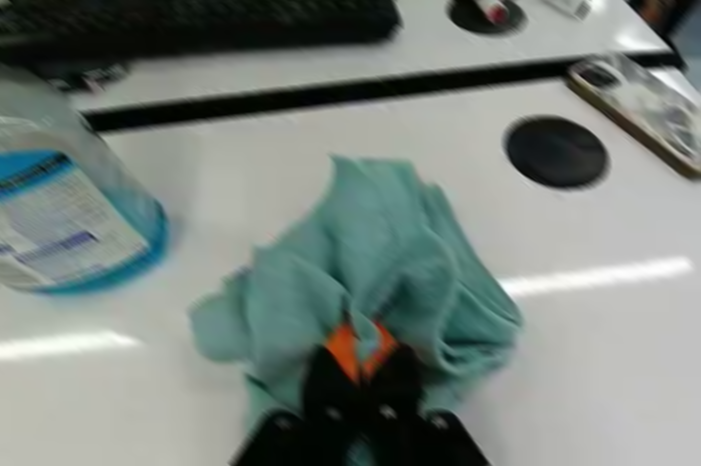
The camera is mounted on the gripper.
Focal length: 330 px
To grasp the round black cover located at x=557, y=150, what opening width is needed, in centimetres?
9.1 centimeters.
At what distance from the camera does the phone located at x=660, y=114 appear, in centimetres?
30.7 centimeters.
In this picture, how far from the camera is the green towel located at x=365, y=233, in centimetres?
16.2 centimeters.
